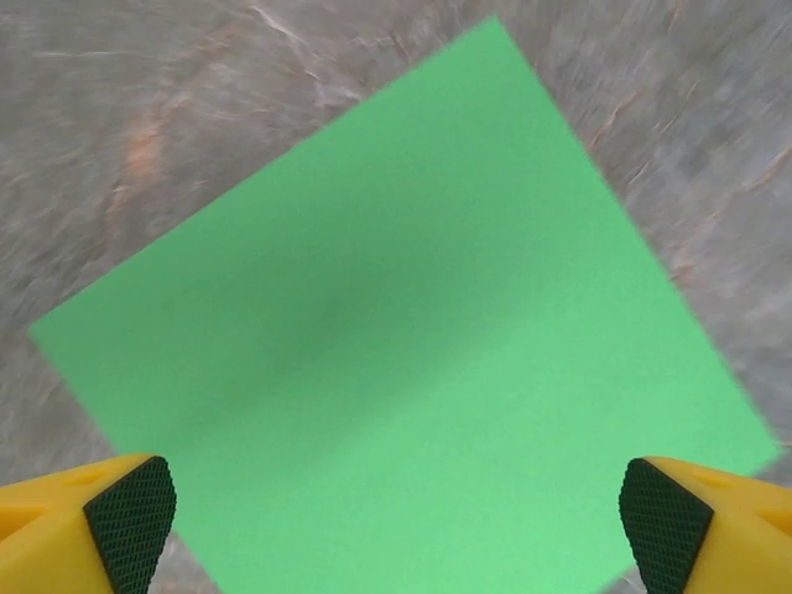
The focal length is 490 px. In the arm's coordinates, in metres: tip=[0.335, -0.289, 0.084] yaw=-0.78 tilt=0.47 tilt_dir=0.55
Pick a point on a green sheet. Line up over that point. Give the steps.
Green sheet: at (400, 361)
Spot straight below the gripper: (372, 402)
Error right in the picture ~ 0.009 m
Error up in the picture ~ 0.013 m
Picture right, in the arm's axes = (cos(yaw), sin(yaw)) = (cos(-0.78), sin(-0.78)) = (0.711, -0.703)
Picture up, in the arm's axes = (-sin(yaw), cos(yaw)) = (0.703, 0.711)
Move = error right * picture right + error up * picture up = 0.009 * (0.711, -0.703) + 0.013 * (0.703, 0.711) = (0.016, 0.003) m
Target = tip + move = (0.335, -0.289) + (0.016, 0.003) = (0.351, -0.286) m
Distance to move = sqrt(0.016**2 + 0.003**2) = 0.016 m
Lined up before moving (within 0.02 m)? 0.016 < 0.02, so yes
